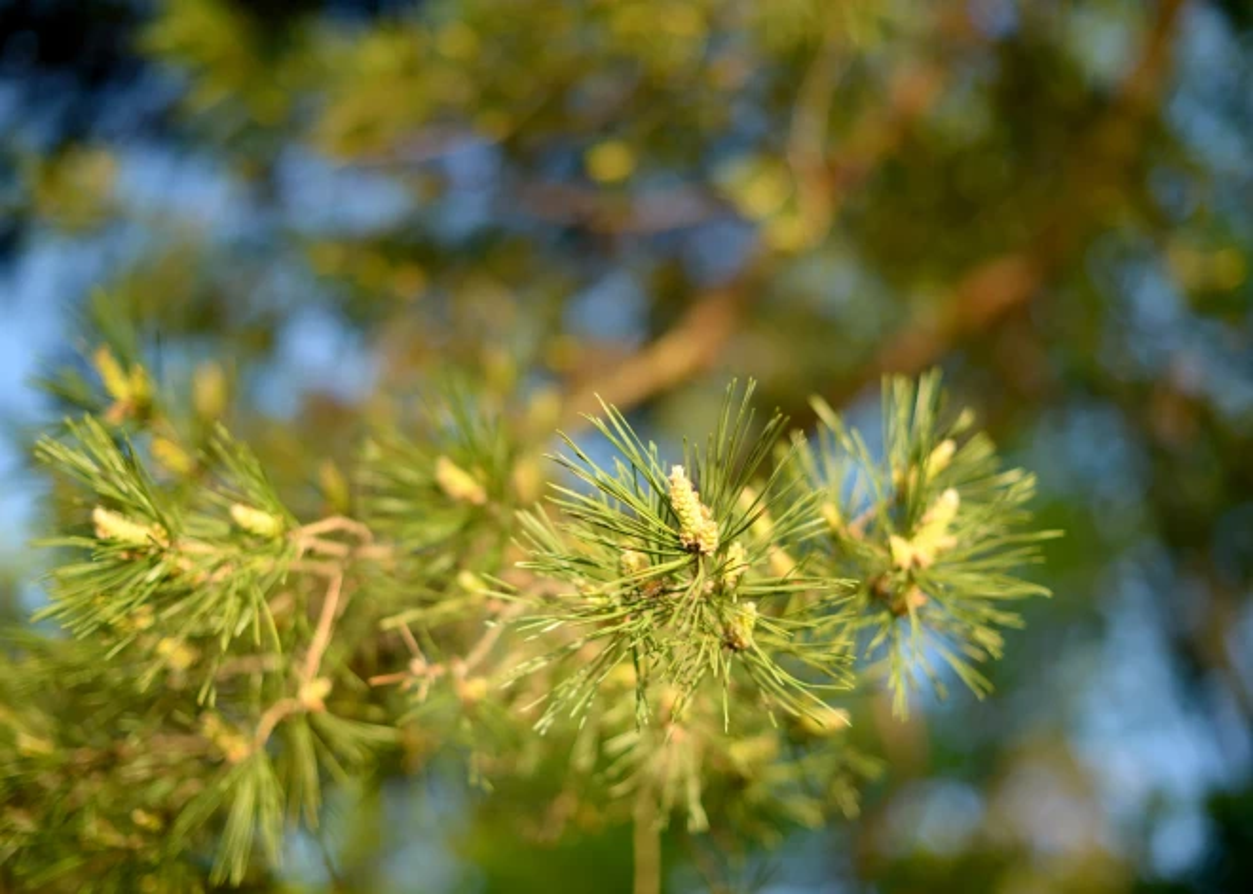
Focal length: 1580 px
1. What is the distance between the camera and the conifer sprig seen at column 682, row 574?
17 in
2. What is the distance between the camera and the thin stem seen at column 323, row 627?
19 in
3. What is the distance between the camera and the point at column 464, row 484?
21 in
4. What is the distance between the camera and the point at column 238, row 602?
18 in
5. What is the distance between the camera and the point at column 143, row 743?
20 in
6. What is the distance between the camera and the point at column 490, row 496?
21 in
